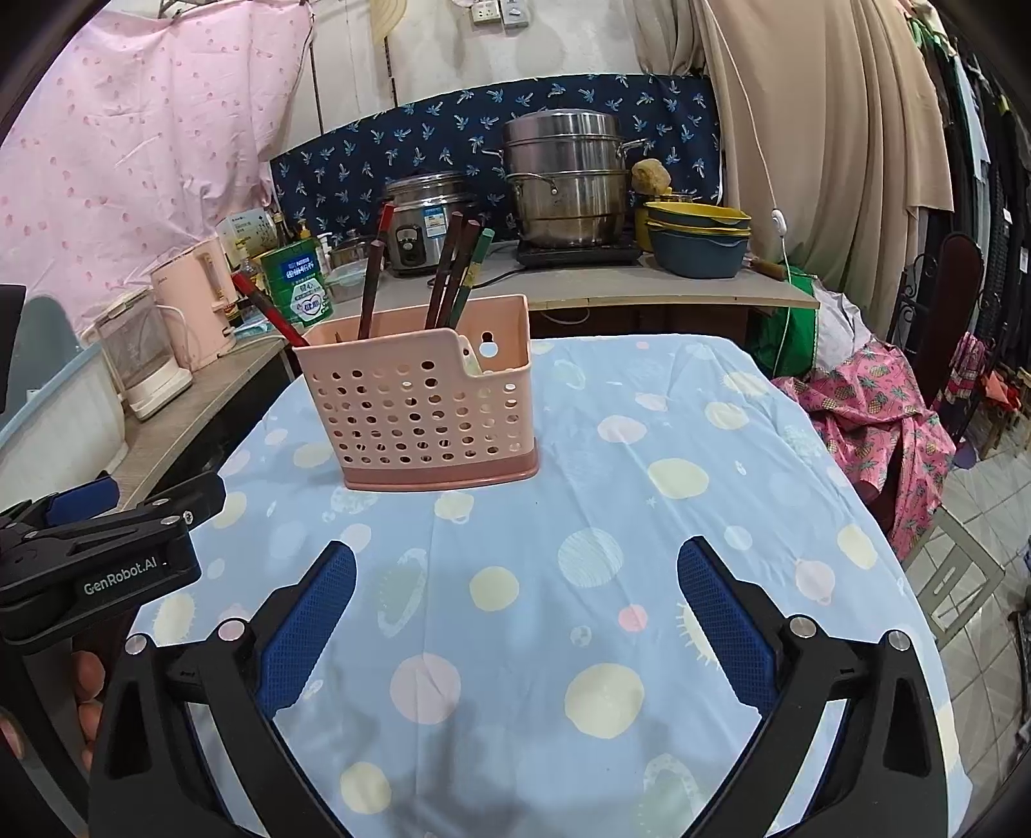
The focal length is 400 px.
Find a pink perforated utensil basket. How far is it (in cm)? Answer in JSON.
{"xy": [403, 411], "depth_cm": 30.3}
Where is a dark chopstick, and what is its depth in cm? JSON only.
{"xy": [456, 216], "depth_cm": 21.7}
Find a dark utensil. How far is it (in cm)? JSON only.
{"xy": [377, 245], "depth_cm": 21.3}
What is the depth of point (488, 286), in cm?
77.4
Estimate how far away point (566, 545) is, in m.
0.284
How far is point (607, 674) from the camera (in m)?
0.202
